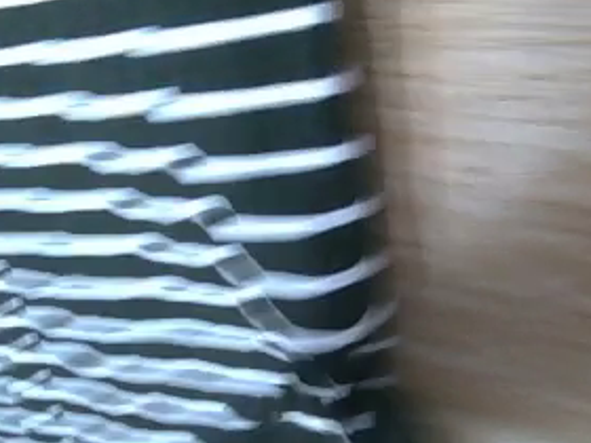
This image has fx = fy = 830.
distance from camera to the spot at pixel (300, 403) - 0.151 m.
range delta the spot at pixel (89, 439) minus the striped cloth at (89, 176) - 0.047 m.
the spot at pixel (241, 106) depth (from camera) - 0.131 m.
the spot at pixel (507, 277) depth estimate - 0.120 m.
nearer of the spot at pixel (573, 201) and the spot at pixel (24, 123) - The spot at pixel (573, 201).
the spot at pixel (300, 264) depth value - 0.137 m.
